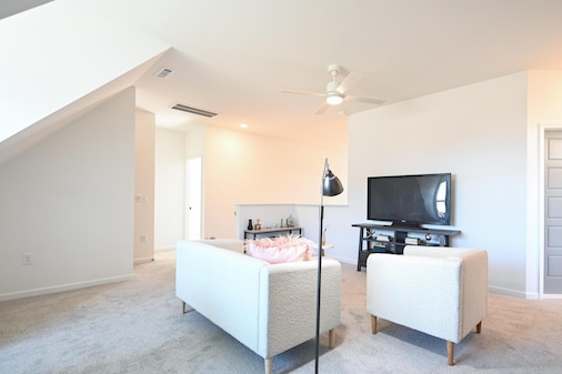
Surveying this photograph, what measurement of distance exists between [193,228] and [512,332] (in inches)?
227

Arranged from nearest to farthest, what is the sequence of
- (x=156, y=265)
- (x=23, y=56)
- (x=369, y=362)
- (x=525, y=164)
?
(x=369, y=362) < (x=23, y=56) < (x=525, y=164) < (x=156, y=265)

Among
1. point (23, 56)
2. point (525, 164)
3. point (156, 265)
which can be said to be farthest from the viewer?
point (156, 265)

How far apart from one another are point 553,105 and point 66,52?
5.09 meters

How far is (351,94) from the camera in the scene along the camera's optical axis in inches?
166

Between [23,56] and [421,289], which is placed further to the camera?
[23,56]

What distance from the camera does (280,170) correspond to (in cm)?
728

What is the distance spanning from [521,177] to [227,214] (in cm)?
503

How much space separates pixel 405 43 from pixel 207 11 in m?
1.84

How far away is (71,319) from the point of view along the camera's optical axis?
2.69 m

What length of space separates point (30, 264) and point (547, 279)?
5898mm

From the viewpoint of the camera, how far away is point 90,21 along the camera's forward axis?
109 inches

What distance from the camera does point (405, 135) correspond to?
4.37 m

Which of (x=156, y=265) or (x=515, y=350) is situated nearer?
(x=515, y=350)

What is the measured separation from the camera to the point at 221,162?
20.4ft

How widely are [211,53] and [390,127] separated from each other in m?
2.89

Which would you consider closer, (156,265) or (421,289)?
(421,289)

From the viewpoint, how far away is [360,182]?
16.3 ft

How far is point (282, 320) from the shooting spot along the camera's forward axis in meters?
1.74

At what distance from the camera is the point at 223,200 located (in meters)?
6.21

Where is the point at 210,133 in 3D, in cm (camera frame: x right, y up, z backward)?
(-141, 107, -609)

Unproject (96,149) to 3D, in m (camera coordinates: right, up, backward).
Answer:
(-2.29, 0.46, -3.81)

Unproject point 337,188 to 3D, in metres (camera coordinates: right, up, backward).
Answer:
(0.34, -0.01, -1.68)
